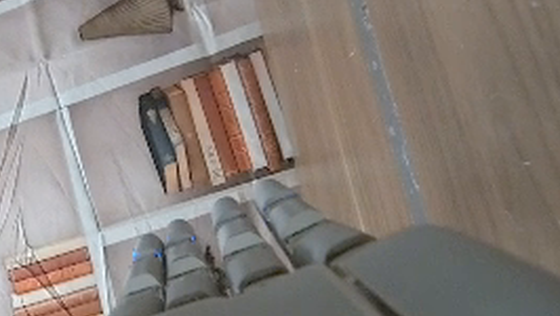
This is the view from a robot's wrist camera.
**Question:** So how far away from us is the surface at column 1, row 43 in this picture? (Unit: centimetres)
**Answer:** 55.0 centimetres

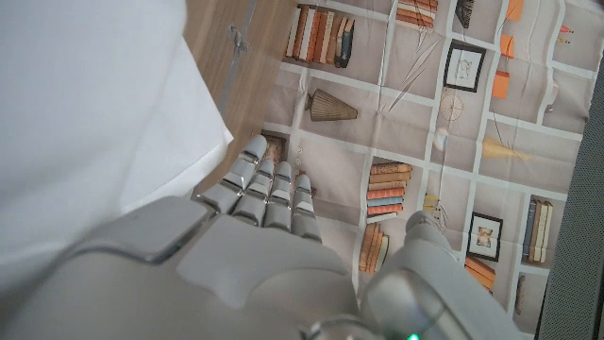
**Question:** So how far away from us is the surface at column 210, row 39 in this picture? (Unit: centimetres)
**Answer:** 18.8 centimetres

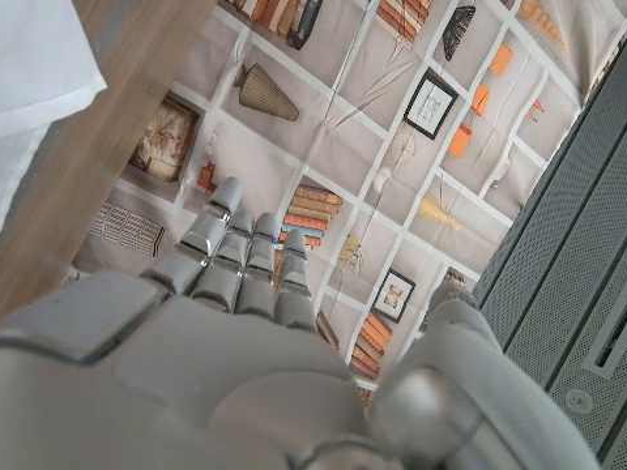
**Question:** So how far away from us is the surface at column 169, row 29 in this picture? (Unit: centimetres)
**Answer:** 38.9 centimetres

